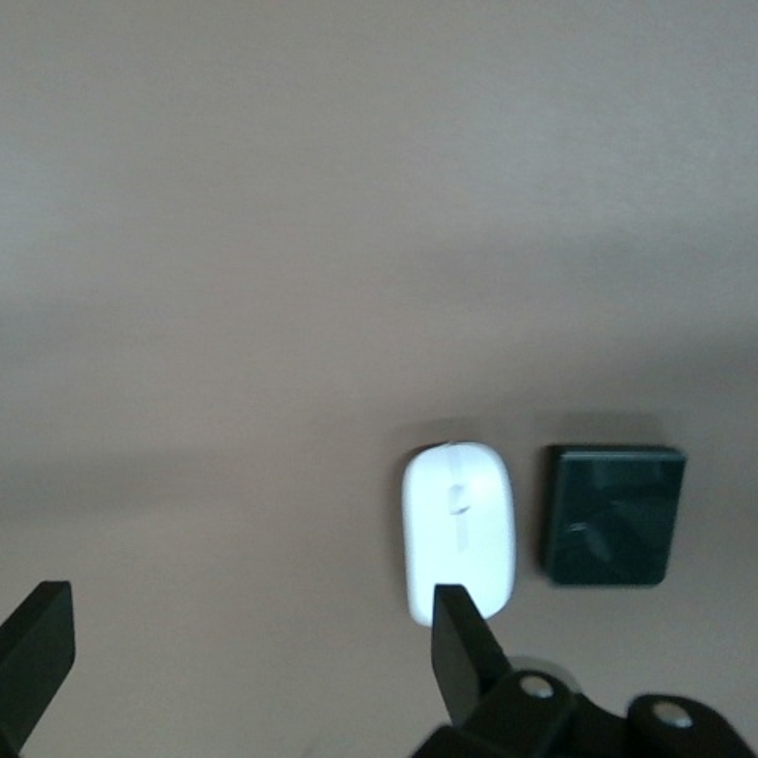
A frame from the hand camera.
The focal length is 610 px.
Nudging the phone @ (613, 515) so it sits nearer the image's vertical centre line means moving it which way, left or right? left
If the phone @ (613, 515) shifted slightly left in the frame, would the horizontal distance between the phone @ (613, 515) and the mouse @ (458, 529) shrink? yes
